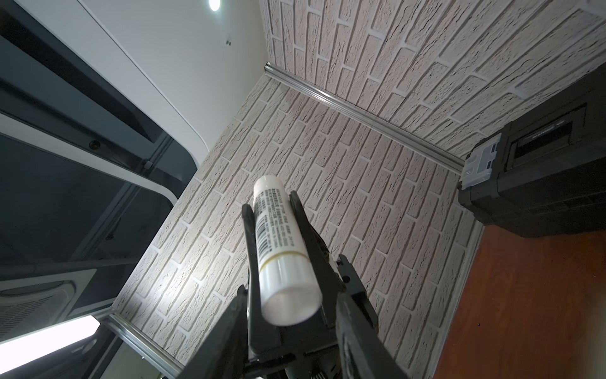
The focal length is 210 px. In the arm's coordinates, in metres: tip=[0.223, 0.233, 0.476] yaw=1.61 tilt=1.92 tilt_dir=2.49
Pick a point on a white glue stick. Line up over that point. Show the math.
White glue stick: at (291, 294)
Going straight down, the gripper lands at: (293, 307)
Gap right in the image: about 0.005 m
Gap up in the image: about -0.016 m (measured parallel to the ground, though from here the point appears above the landing spot)
Image right, in the arm's axes = (cos(yaw), sin(yaw)) = (cos(1.61), sin(1.61)) = (-0.039, 0.999)
Image up, in the arm's axes = (-sin(yaw), cos(yaw)) = (-0.999, -0.039)
Move = gap right * image right + gap up * image up = 0.005 * (-0.039, 0.999) + (-0.016) * (-0.999, -0.039) = (0.016, 0.006) m
New position = tip + move = (0.223, 0.233) + (0.016, 0.006) = (0.239, 0.239) m
Distance to move = sqrt(0.016^2 + 0.006^2) = 0.017 m
Lined up already (within 0.02 m)? 0.017 < 0.02, so yes
